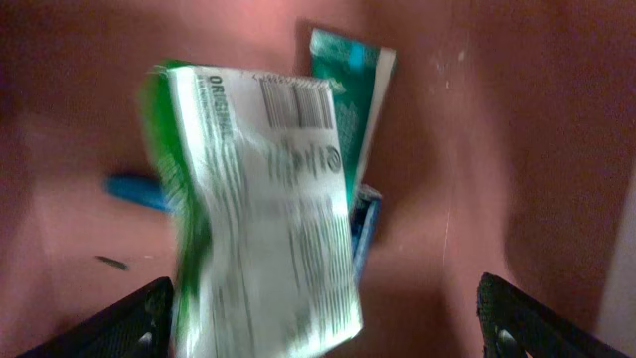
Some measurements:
(1) Give me the range from the camera to the spot at pixel x=455, y=161. Report lengths in meters.
Solution: 0.149
(2) What's the distance between the spot at pixel x=24, y=343 and the spot at pixel x=128, y=273 (meters)?
Solution: 0.048
(3) What's the depth to the spot at pixel x=135, y=181 (meters)?
Solution: 0.149
(4) Say the depth of the spot at pixel x=494, y=338. Report lengths in meters.
Solution: 0.080
(5) Estimate depth: the spot at pixel x=449, y=44. Report lengths in meters.
Solution: 0.138
